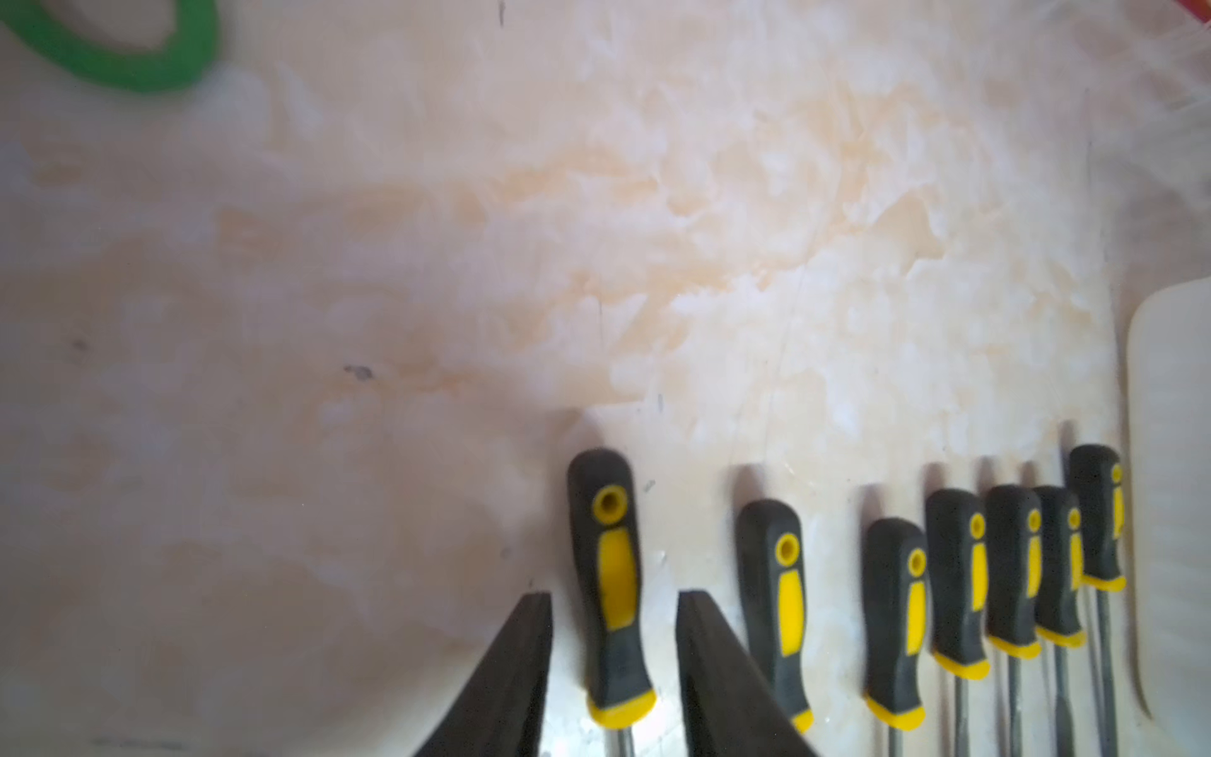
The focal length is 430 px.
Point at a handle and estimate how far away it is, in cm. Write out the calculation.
Pixel: (599, 471)
Endpoints: (582, 591), (641, 585)
Size in the image = sqrt((641 - 582)^2 + (591 - 585)^2) = 59 px
Actual size ≈ 1.4 cm
Depth = focal length * actual size / size in the image = 430 * 1.4 / 59 = 10.2 cm
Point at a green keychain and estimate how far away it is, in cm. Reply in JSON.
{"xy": [166, 69], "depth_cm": 8.4}
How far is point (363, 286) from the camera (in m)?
0.097
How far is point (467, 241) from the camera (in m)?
0.107
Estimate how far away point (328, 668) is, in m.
0.090
